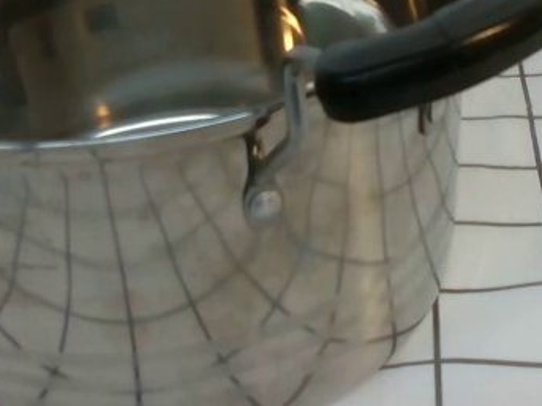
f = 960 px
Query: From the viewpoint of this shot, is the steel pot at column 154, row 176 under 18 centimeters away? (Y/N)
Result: N
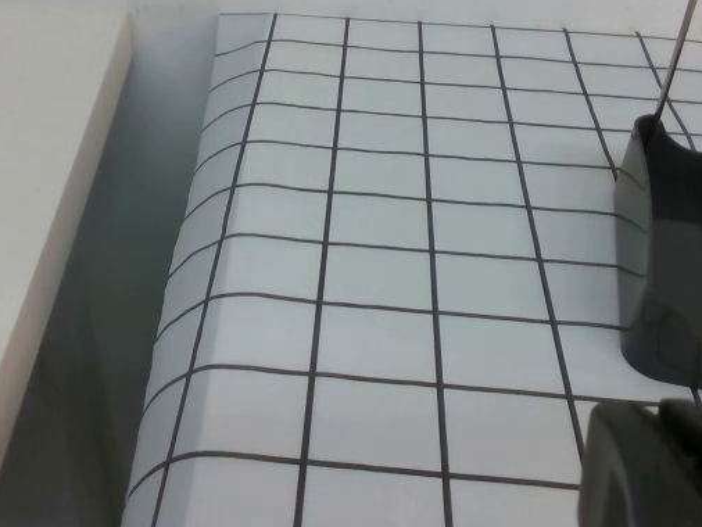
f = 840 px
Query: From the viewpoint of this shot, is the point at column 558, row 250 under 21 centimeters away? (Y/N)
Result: N
